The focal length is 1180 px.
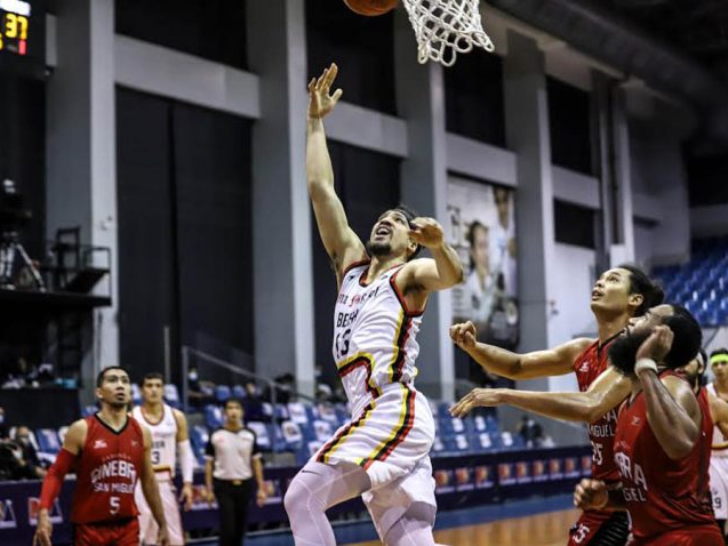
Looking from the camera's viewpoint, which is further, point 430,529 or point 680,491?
point 430,529

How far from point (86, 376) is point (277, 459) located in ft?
12.1

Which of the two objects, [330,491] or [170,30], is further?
[170,30]

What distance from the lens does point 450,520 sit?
18228 millimetres

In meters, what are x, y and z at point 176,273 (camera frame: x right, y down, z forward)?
(-3.47, 0.01, 21.90)

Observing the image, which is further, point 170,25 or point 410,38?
point 410,38

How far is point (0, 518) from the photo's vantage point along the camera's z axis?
11.7 meters

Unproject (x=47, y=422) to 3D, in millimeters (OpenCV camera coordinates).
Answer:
(-4571, 2154, 17065)

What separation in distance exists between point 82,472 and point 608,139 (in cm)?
2772

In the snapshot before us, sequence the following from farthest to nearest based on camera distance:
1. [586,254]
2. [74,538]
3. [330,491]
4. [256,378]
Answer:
[586,254] → [256,378] → [74,538] → [330,491]

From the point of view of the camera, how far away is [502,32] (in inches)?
1183

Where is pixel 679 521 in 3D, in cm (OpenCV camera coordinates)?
(116, 92, 438)

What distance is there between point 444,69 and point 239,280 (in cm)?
823

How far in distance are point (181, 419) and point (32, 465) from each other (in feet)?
11.3

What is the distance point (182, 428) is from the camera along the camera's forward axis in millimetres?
11325

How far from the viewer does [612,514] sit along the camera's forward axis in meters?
5.67

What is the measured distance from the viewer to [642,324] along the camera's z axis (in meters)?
4.39

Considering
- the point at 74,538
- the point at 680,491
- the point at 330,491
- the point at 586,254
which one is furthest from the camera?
the point at 586,254

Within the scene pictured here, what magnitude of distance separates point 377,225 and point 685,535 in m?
2.24

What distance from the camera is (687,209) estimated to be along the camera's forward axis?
122 ft

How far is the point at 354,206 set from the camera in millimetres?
25796

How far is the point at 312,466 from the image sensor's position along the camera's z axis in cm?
529

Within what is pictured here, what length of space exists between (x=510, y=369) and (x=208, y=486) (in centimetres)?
719
